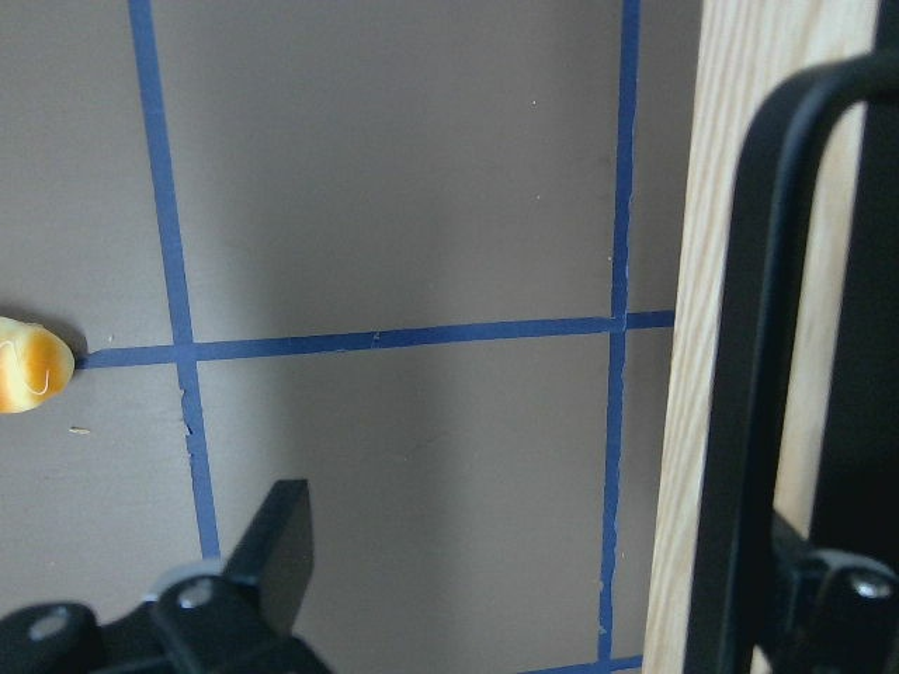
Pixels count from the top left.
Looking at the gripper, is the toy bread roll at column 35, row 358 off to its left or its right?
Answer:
left
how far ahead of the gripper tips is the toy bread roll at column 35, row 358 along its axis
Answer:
around 14.8 centimetres
